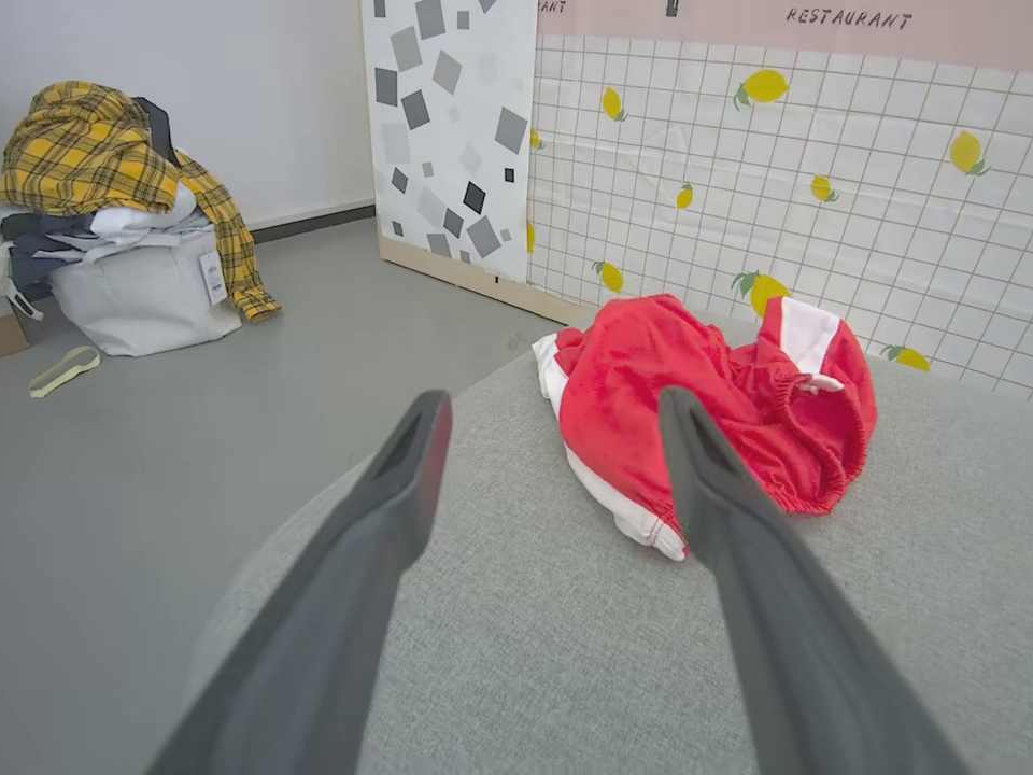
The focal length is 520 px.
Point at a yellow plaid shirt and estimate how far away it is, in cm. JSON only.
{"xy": [83, 163], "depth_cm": 96.6}
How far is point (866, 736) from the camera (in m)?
0.048
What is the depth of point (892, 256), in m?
0.846
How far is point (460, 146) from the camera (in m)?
1.275
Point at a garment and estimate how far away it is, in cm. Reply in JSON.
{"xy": [780, 389], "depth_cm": 30.9}
